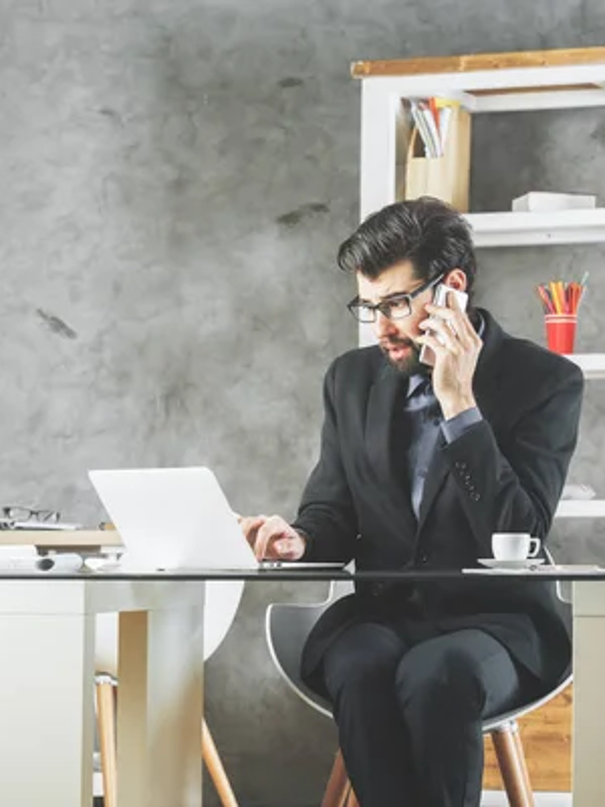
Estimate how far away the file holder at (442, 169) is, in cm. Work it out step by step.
Edge pixels: (457, 106), (452, 207)
Actual size ≈ 26.2 cm
Size in pixels = sqrt((457 - 452)^2 + (207 - 106)^2) = 101 px
Focal length ≈ 1770 px
Depth = focal length * actual size / size in pixels = 1770 * 26.2 / 101 = 459.1 cm
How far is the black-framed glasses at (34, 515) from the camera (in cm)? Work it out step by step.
Edge pixels: (2, 514), (60, 514)
Actual size ≈ 16.8 cm
Size in pixels = 60 - 2 = 58 px
Depth = focal length * actual size / size in pixels = 1770 * 16.8 / 58 = 512.7 cm
